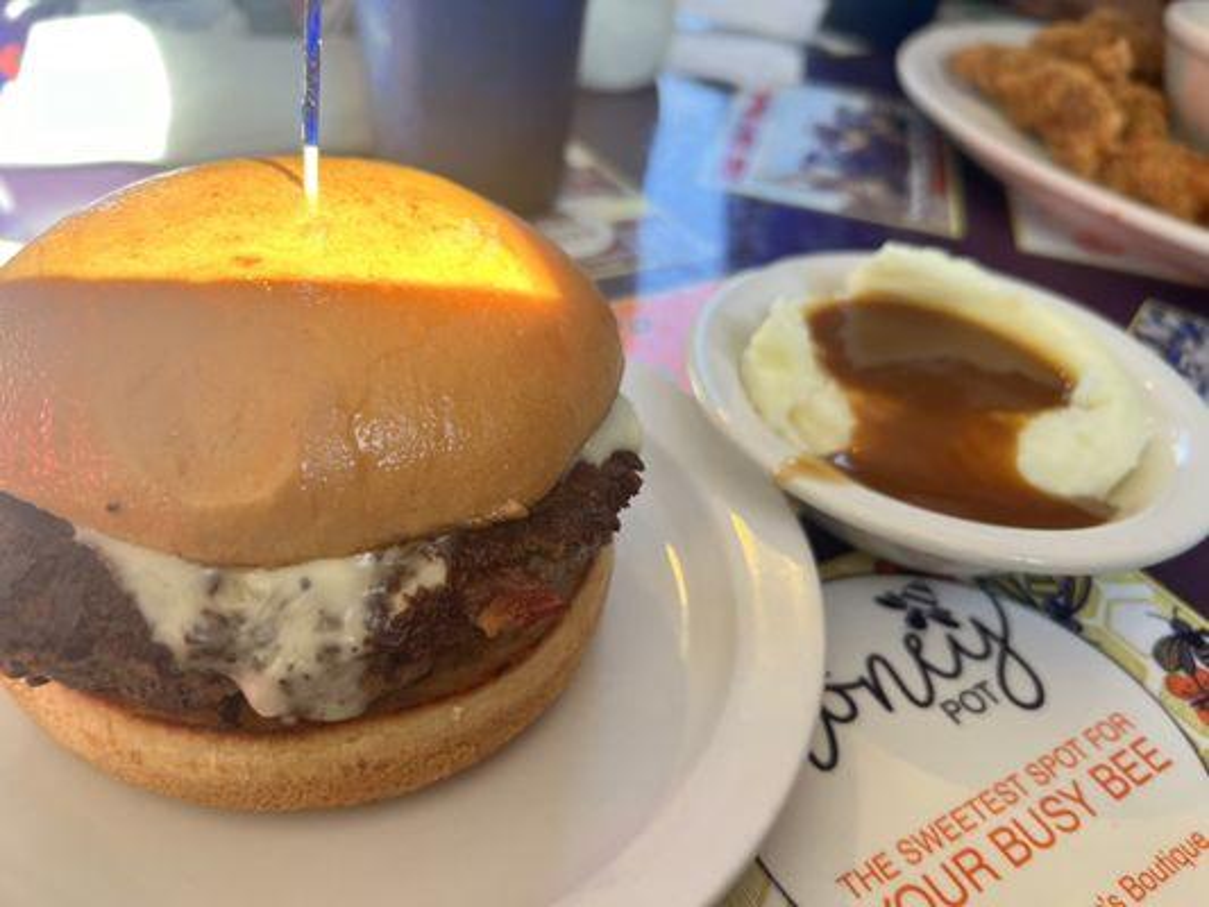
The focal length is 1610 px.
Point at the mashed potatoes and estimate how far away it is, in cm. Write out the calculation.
Pixel: (996, 307)
Endpoints: (761, 329), (1146, 416)
Size in pixels = √((1146 − 761)² + (416 − 329)²) = 395 px
Real size ≈ 9.4 cm
Distance = focal length × real size / size in pixels = 1610 × 9.4 / 395 = 38.3 cm
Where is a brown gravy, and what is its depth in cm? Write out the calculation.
Pixel: (942, 411)
Endpoints: (822, 307), (1080, 527)
Size in pixels = √((1080 − 822)² + (527 − 307)²) = 339 px
Real size ≈ 8.2 cm
Distance = focal length × real size / size in pixels = 1610 × 8.2 / 339 = 38.9 cm
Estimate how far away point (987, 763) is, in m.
0.327
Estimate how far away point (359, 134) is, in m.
0.515
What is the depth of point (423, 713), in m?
0.303
